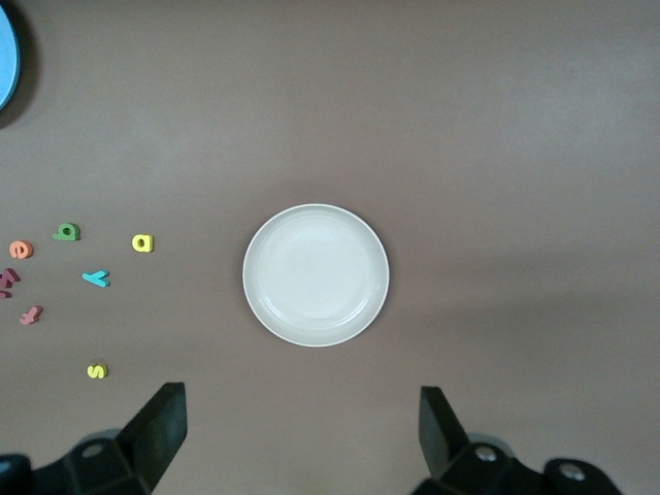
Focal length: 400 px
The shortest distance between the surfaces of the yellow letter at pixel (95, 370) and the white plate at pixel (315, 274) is 248 millimeters.
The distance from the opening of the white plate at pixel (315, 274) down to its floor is 18 millimeters.
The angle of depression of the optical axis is 81°.
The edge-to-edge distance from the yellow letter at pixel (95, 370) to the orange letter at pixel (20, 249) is 180 millimeters.
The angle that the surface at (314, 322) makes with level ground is 16°.
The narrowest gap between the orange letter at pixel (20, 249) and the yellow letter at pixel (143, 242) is 147 millimeters.
